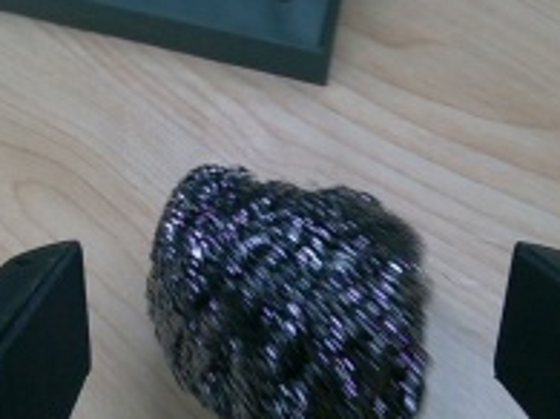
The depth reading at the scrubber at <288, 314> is 105mm.
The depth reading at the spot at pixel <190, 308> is 115mm.
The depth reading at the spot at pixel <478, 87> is 204mm.
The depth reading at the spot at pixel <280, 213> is 117mm.
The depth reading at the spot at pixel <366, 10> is 221mm.
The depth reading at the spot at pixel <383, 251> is 103mm.
